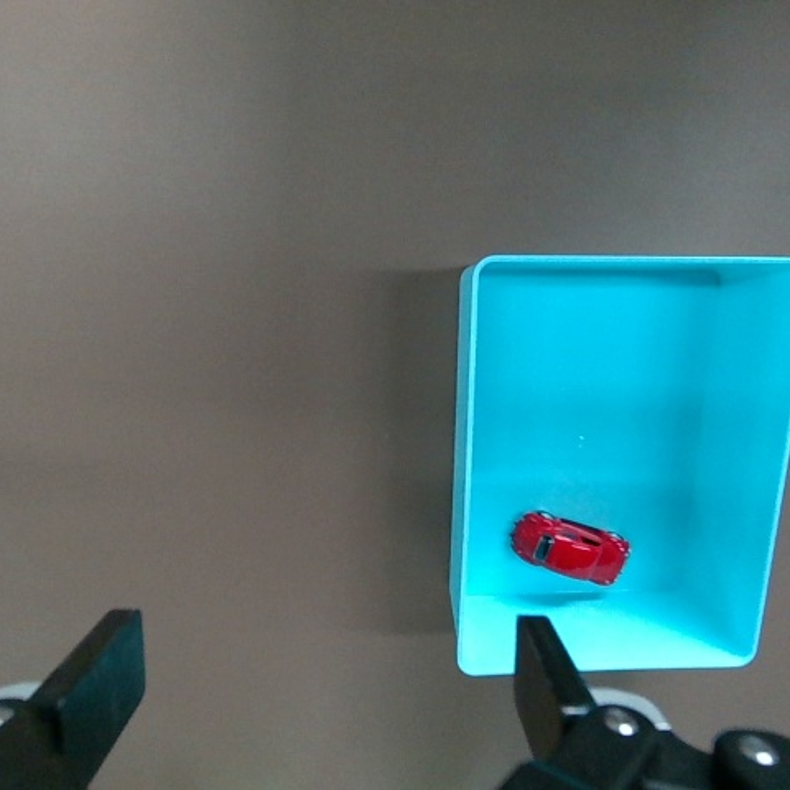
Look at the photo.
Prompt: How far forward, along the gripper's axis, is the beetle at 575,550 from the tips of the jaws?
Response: around 34.4 centimeters

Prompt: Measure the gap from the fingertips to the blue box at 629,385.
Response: around 43.9 centimeters

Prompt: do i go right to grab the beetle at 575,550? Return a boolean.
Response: true

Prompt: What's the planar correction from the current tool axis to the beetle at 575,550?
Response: 17.7 centimeters to the right, then 10.6 centimeters down

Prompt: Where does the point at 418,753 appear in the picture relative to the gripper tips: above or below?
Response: below

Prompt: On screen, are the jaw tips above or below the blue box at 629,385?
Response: below

